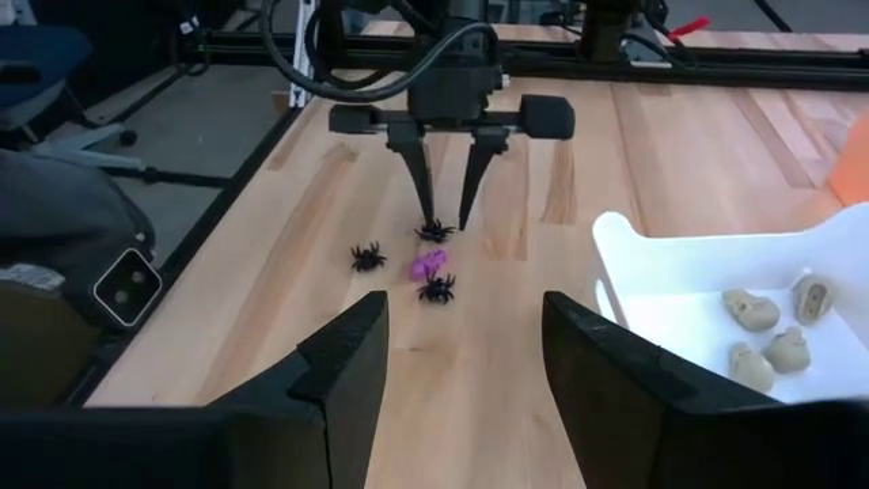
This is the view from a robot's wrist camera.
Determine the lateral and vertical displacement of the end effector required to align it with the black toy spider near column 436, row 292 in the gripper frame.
0.8 centimetres left / 9.5 centimetres down
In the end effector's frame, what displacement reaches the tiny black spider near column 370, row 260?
6.1 centimetres left / 8.2 centimetres down / 23.1 centimetres forward
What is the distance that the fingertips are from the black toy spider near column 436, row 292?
22.1 centimetres
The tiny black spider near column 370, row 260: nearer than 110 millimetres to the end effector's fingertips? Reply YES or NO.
NO
